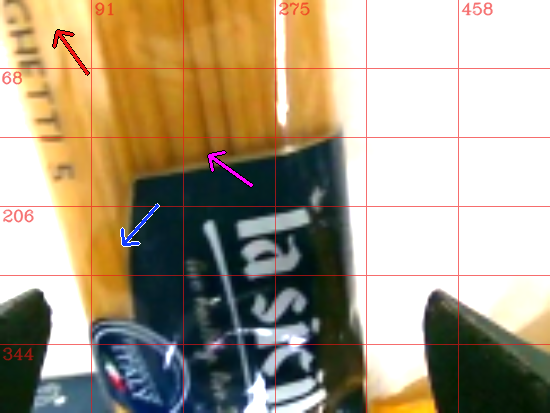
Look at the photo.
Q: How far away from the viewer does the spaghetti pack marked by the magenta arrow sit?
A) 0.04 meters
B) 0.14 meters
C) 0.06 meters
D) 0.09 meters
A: B
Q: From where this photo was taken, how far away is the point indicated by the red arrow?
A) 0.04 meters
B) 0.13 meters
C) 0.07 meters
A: B
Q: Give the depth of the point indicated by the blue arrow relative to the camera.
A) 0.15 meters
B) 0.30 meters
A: A
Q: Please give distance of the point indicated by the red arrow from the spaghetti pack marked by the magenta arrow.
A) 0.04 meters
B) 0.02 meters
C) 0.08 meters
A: A
